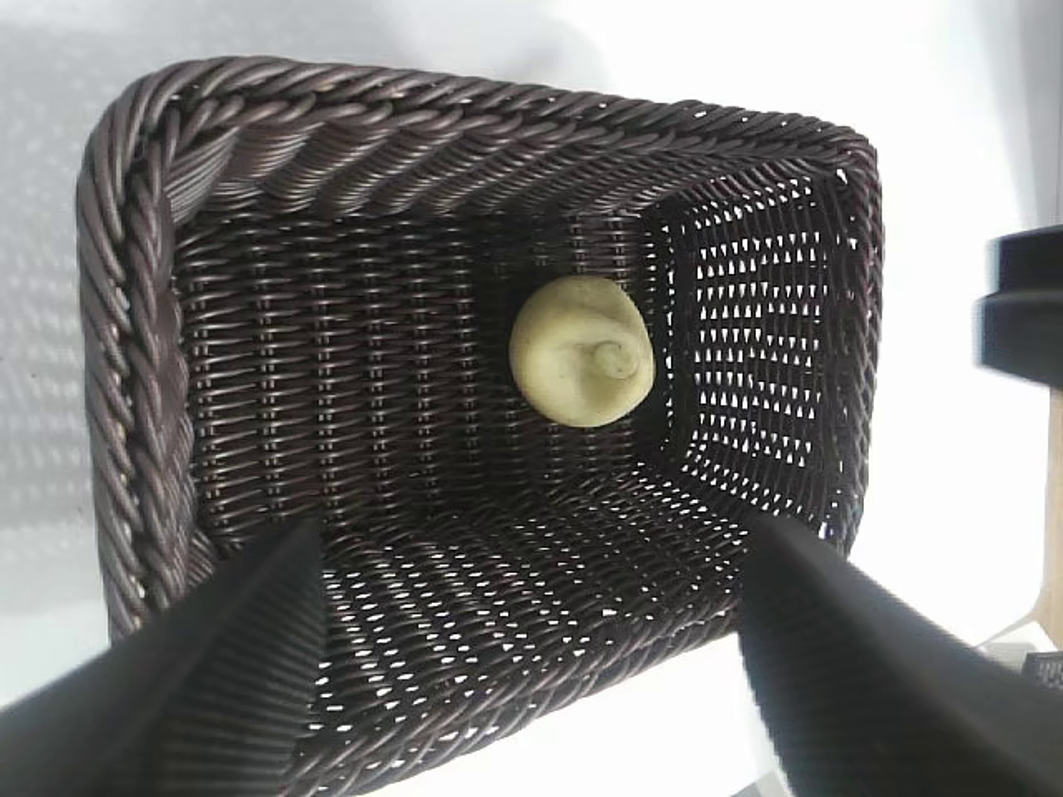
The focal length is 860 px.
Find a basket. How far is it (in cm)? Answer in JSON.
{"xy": [316, 241], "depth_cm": 29.6}
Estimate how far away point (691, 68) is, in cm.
40.2
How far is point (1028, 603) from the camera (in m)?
0.681
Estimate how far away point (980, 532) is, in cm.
62.3
